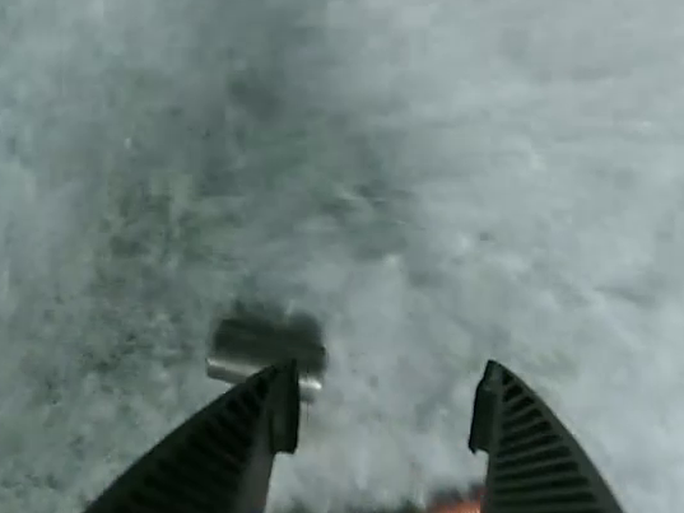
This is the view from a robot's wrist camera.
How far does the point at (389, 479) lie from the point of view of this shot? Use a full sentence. Along the camera's viewing axis, the point at (389, 479) is 0.181 meters out.
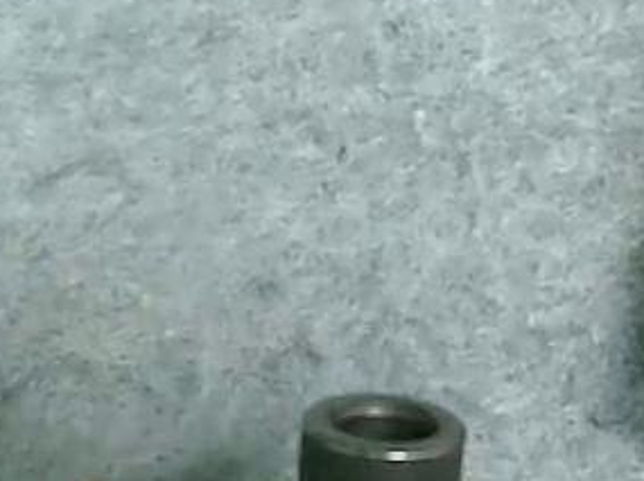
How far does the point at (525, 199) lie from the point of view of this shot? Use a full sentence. Along the camera's viewing axis, the point at (525, 199) is 0.208 meters out.
